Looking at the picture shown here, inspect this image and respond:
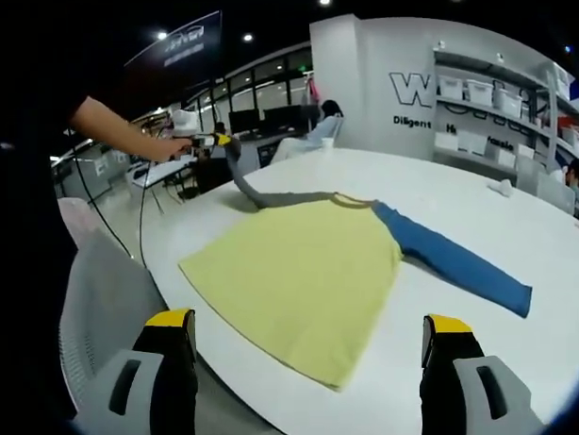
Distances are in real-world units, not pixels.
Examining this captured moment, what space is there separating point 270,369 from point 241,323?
0.258 ft

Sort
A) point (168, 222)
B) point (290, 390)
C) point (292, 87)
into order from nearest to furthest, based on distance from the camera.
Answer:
point (290, 390), point (168, 222), point (292, 87)

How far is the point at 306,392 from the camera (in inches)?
5.90

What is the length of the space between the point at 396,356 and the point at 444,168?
0.964 metres

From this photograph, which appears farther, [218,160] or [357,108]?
[218,160]

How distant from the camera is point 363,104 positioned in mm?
2190

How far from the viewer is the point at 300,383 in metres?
0.160

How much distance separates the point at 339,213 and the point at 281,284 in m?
0.238

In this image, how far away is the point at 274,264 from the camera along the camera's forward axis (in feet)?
1.104

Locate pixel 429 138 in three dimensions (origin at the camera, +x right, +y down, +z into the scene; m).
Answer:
(1.753, -1.038, 1.935)

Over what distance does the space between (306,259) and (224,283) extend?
0.476 feet

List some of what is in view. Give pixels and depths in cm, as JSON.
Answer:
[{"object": "blue sleeve", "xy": [455, 256], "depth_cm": 27.0}, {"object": "white table", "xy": [445, 195], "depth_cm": 49.6}, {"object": "grey sleeve", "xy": [275, 199], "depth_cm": 56.5}]

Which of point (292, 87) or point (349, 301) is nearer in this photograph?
point (349, 301)

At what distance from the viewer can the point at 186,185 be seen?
3468 mm

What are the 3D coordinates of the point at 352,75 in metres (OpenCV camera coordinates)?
(0.762, -1.841, 2.008)

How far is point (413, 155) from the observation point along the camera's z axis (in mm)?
2181

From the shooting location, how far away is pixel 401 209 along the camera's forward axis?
0.456 metres

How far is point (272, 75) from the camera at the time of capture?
11.195 feet
